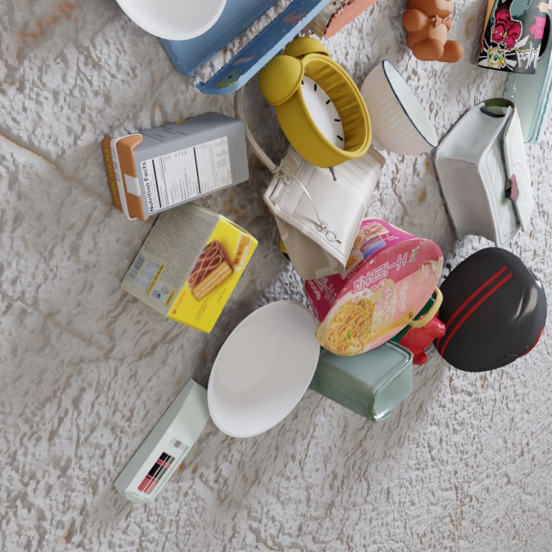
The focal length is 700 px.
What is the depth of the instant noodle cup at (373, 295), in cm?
84.9
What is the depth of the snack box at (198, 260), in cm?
68.3
